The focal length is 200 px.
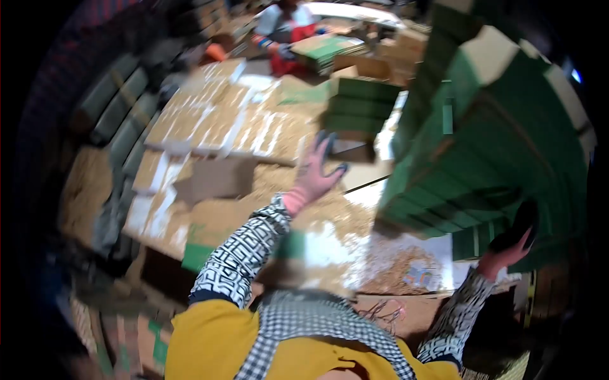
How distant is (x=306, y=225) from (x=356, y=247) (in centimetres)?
20.8

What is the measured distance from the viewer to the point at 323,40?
90.8cm

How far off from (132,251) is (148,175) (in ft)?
3.544

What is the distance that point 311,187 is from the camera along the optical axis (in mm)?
374

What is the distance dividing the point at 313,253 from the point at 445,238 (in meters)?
0.613

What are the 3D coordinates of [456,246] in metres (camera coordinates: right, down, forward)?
(0.643, 0.218, 0.628)

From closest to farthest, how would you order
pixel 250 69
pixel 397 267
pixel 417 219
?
pixel 417 219 → pixel 397 267 → pixel 250 69

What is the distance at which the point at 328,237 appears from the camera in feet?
2.309

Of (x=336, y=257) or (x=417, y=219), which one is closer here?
(x=417, y=219)

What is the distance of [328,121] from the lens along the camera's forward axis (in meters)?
0.764

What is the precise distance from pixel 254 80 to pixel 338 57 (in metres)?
0.647

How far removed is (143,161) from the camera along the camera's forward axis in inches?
29.42

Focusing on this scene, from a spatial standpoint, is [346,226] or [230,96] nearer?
[346,226]

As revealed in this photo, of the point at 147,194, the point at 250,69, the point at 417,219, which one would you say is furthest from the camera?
the point at 250,69

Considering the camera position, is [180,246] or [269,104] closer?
[180,246]

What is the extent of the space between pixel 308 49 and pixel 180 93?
84.5cm

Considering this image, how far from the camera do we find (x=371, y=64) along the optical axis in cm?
66.3

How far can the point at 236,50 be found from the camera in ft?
7.803

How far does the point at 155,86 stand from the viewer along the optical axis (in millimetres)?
1378

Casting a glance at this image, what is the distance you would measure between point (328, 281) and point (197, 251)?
1.572 ft

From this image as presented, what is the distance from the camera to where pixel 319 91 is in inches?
35.62

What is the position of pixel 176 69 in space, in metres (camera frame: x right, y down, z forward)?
(-1.753, -1.699, 1.746)

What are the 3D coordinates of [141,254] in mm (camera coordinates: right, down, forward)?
(-1540, 555, 1261)
